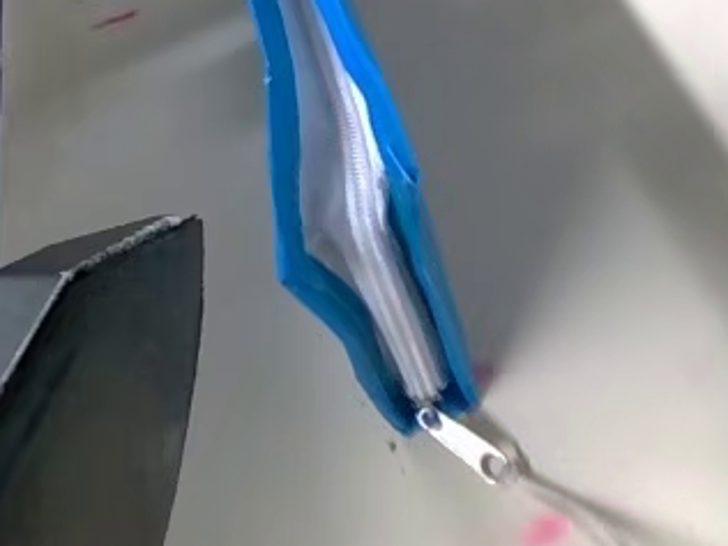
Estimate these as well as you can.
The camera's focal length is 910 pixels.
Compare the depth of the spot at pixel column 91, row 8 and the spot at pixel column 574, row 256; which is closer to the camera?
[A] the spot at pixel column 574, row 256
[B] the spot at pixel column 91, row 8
[A] the spot at pixel column 574, row 256
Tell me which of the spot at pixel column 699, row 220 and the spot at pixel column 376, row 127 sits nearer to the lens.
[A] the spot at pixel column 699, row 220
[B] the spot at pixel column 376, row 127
[B] the spot at pixel column 376, row 127
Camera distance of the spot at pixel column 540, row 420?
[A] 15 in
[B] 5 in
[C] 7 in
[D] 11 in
[C] 7 in
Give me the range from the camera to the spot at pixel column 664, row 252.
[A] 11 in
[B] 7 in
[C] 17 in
[B] 7 in
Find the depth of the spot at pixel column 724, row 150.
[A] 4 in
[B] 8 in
[B] 8 in
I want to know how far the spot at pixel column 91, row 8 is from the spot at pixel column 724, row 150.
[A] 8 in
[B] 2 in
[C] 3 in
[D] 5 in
[A] 8 in
